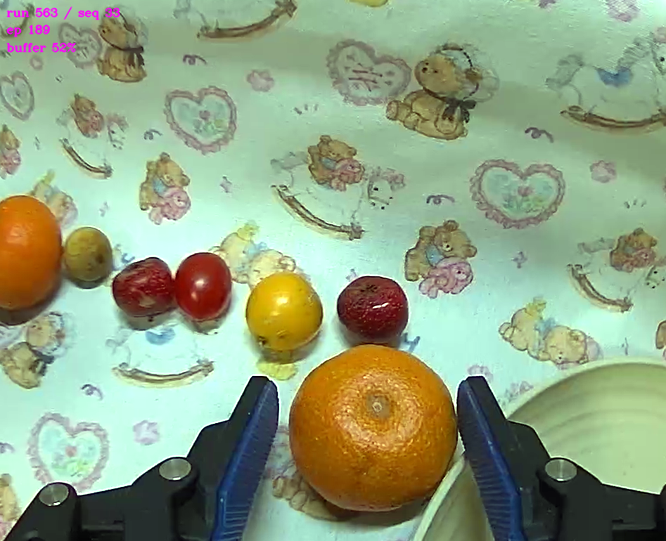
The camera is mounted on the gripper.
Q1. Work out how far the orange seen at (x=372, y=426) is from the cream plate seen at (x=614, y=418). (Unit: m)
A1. 0.107 meters

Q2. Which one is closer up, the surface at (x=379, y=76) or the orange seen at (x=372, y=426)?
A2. The orange seen at (x=372, y=426)

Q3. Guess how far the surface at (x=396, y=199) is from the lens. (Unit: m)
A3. 0.171 meters

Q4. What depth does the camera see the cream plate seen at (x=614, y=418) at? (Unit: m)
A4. 0.138 meters

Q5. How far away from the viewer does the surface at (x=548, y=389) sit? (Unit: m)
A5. 0.126 meters

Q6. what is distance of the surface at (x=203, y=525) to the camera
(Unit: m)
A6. 0.065 meters

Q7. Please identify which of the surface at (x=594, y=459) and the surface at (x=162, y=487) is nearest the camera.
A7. The surface at (x=162, y=487)

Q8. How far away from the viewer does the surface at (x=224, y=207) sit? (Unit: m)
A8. 0.192 meters

